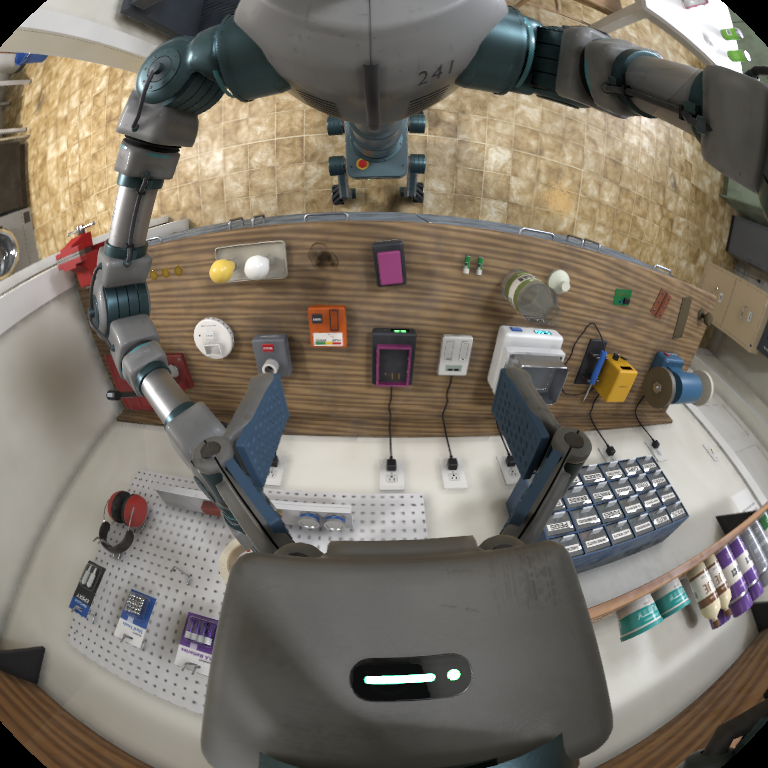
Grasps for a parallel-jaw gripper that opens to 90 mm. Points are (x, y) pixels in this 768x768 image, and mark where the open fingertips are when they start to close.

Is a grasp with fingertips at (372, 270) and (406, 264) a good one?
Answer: Yes

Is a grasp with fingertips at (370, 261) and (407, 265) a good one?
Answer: Yes

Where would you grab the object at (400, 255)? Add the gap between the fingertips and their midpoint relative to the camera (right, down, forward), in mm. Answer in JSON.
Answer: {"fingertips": [[370, 264], [407, 261]], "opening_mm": 90, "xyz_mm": [12, -290, 697]}

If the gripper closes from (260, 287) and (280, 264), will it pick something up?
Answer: No

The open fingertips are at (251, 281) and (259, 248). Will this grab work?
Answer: Yes

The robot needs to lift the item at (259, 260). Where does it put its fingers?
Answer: [[249, 253], [267, 279]]

